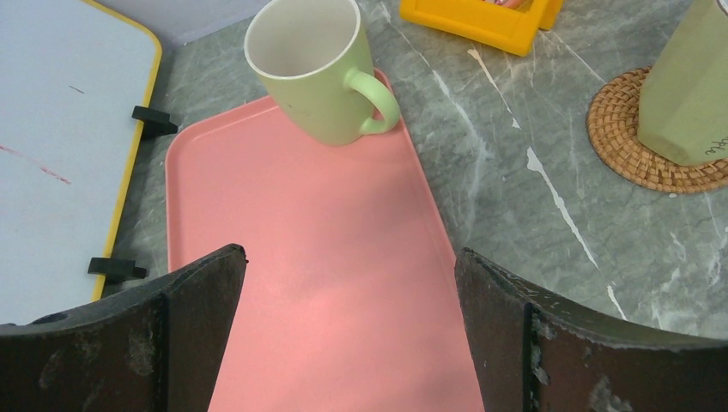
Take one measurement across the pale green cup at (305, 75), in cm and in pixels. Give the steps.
True size ≈ 7.3 cm
Edges: (268, 91), (369, 49)
Apparent size = sqrt((369 - 268)^2 + (91 - 49)^2) = 109 px
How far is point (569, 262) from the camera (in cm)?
25.1
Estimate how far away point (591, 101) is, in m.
0.29
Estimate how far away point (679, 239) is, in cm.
24.1
